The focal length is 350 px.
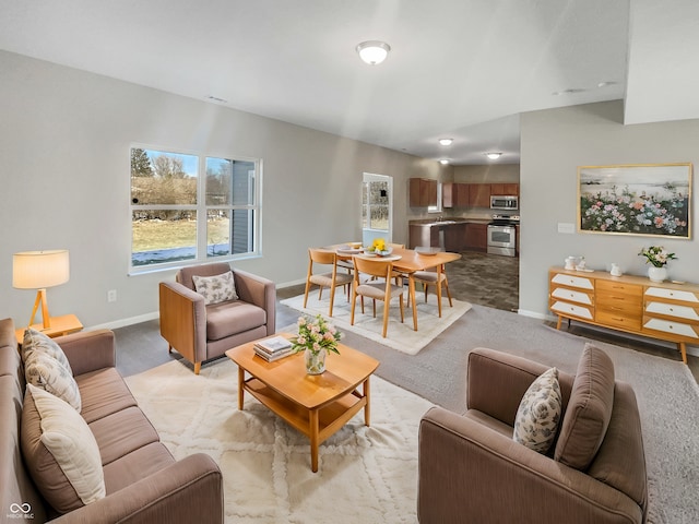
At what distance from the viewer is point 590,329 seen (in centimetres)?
404

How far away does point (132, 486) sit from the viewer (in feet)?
3.55

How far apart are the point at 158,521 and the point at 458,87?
4154 mm

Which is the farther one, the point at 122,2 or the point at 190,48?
the point at 190,48

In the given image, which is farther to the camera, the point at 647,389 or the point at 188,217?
the point at 188,217

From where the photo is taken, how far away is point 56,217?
3436mm

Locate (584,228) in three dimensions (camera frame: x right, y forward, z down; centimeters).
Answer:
(274, 409, -39)

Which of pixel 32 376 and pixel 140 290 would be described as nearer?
pixel 32 376

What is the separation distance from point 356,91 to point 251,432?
3511 millimetres

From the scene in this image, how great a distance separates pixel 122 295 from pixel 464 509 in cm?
404

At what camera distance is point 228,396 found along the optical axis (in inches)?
101

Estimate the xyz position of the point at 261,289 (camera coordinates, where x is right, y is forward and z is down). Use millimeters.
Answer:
(-849, 3389, 269)

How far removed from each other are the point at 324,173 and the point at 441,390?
4431mm

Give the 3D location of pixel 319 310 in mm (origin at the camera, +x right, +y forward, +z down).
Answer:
(-389, 4543, 629)

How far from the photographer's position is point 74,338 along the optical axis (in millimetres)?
2107

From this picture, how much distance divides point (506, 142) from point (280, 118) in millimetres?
4349

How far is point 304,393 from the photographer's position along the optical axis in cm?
193

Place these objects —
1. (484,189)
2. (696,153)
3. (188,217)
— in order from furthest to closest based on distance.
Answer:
1. (484,189)
2. (188,217)
3. (696,153)

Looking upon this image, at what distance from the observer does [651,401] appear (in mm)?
2592

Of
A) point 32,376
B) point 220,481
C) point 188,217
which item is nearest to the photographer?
point 220,481

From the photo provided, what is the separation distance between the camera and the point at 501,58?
297cm

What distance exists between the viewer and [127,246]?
3955 millimetres

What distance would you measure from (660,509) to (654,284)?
8.16ft
